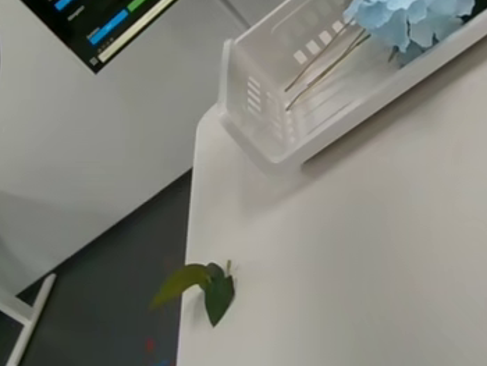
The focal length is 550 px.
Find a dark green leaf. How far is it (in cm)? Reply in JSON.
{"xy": [185, 277], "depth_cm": 60.1}
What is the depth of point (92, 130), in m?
2.629
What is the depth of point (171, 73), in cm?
253.9
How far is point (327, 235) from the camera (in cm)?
55.6
